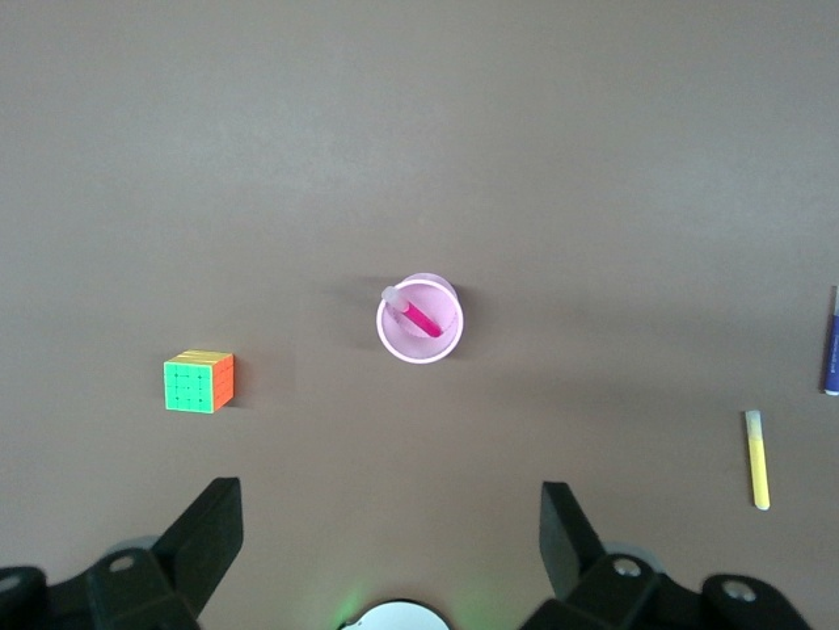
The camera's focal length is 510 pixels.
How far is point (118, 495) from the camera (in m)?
0.700
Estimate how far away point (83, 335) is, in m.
0.658
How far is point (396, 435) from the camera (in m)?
0.657
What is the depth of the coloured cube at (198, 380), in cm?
64.6
